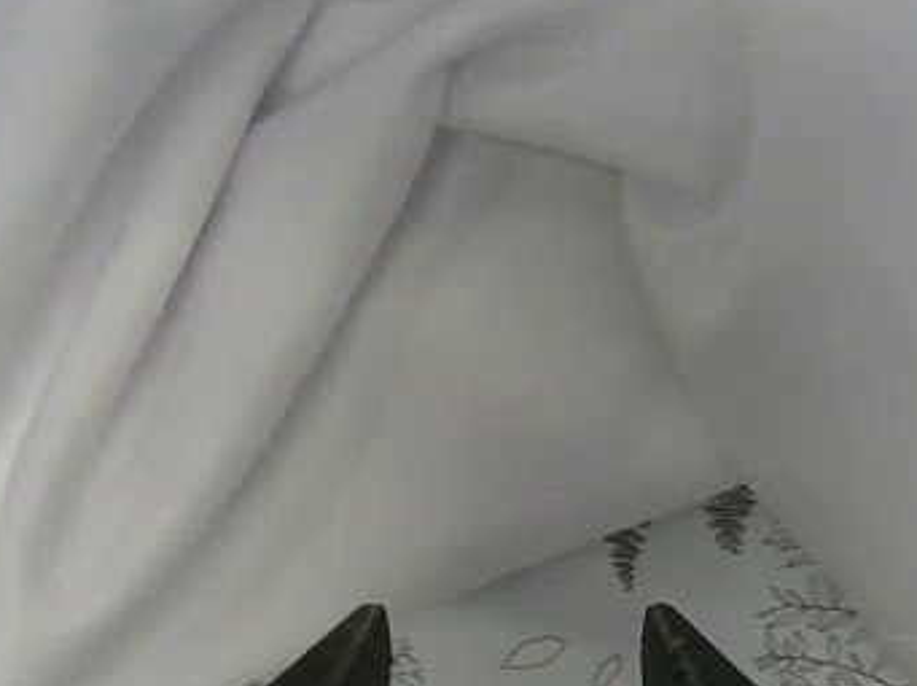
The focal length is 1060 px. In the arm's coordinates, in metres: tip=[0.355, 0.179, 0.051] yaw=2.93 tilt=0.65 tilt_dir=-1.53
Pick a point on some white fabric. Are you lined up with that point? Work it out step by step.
White fabric: pixel (208, 240)
Where the gripper would land if it went straight down: (556, 551)
Offset right in the picture ≈ -0.060 m
Offset up in the picture ≈ 0.052 m
Picture right, in the arm's axes = (cos(yaw), sin(yaw)) = (cos(2.93), sin(2.93)) = (-0.978, 0.210)
Picture up, in the arm's axes = (-sin(yaw), cos(yaw)) = (-0.210, -0.978)
Move = offset right × picture right + offset up × picture up = -0.060 × (-0.978, 0.210) + 0.052 × (-0.210, -0.978) = (0.048, -0.063) m
New position = tip + move = (0.355, 0.179) + (0.048, -0.063) = (0.403, 0.116) m
Distance to move = √(0.048² + (-0.063)²) = 0.079 m
Lined up (within 0.02 m)? 0.079 ≥ 0.02, so no
